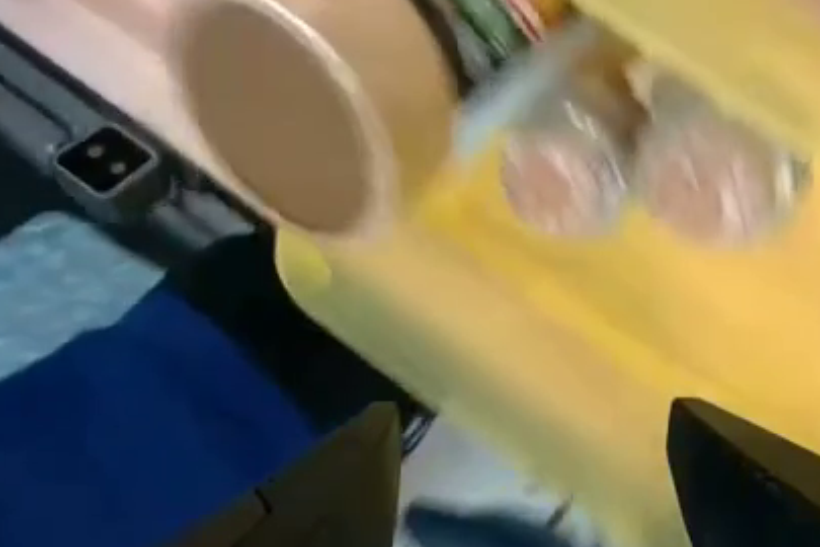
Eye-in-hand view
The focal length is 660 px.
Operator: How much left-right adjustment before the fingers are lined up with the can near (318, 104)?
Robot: left 1.6 in
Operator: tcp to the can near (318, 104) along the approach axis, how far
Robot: 1.2 in
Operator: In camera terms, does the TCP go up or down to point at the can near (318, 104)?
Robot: up
